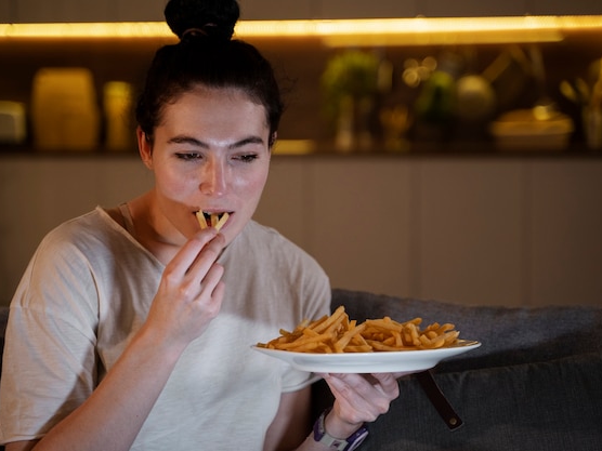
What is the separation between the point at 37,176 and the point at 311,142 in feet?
5.15

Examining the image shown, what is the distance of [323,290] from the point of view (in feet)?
5.99

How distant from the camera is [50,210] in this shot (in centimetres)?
514

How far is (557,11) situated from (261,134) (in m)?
3.79

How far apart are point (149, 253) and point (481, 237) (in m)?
3.44

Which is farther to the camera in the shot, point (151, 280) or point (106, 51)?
point (106, 51)

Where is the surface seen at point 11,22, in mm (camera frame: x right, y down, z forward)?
(-1647, -1157, 5362)

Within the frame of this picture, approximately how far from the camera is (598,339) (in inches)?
72.3

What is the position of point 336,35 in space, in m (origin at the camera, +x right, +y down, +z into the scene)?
(0.20, -1.08, 5.36)

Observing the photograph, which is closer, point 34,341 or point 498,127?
point 34,341

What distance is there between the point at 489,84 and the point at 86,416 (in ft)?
14.4

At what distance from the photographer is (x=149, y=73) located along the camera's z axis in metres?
1.67

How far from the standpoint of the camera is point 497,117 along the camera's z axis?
535 centimetres

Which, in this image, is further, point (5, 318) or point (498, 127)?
point (498, 127)

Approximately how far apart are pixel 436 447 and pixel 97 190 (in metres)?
3.69

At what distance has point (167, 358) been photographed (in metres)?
1.38

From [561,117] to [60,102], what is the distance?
9.12 ft

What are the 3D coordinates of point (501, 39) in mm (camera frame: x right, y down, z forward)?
(1120, -1039, 5270)

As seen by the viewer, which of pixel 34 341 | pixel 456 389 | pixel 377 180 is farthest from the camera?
pixel 377 180

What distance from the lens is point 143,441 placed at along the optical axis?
1580 millimetres

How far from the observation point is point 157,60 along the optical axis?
1657 mm

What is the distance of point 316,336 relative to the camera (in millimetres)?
1345

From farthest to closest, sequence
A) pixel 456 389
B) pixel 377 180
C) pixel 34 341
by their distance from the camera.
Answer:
pixel 377 180 → pixel 456 389 → pixel 34 341
